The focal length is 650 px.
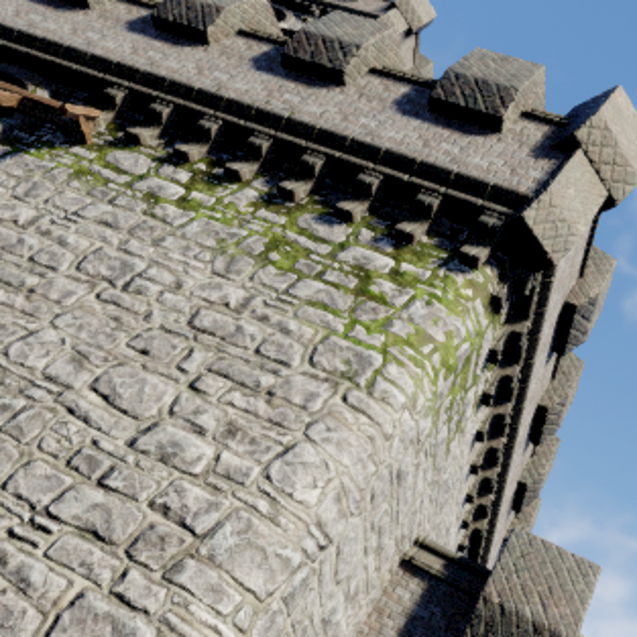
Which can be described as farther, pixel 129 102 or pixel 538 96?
pixel 129 102

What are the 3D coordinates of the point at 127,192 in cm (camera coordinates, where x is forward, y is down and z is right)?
(1049, -182, -267)

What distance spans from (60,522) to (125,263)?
12.4 ft

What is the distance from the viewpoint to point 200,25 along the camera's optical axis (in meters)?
13.2

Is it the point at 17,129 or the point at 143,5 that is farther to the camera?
the point at 143,5

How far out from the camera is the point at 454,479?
10.7 metres

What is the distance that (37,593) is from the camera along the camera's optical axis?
5.92 meters

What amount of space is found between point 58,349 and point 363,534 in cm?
404

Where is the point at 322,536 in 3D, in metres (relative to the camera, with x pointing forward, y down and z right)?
(6.48, 2.17, 0.08)

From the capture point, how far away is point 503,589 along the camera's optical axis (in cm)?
833

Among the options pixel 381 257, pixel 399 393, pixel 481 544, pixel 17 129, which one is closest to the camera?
pixel 399 393

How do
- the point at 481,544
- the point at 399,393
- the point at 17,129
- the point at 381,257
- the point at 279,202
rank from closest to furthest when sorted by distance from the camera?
the point at 399,393, the point at 381,257, the point at 279,202, the point at 17,129, the point at 481,544

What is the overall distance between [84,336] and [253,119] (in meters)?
4.84

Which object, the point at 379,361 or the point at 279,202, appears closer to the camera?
the point at 379,361

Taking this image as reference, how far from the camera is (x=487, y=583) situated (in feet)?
27.7

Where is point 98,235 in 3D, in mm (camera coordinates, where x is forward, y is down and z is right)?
(9715, -1095, -2841)

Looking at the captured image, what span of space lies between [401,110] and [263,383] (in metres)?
5.92

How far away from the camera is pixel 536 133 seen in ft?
34.1

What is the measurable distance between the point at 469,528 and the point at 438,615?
169 inches

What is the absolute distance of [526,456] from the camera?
15.2 m

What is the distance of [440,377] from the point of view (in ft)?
26.1

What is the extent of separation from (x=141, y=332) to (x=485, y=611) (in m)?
5.62

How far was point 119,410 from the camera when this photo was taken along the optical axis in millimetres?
7350
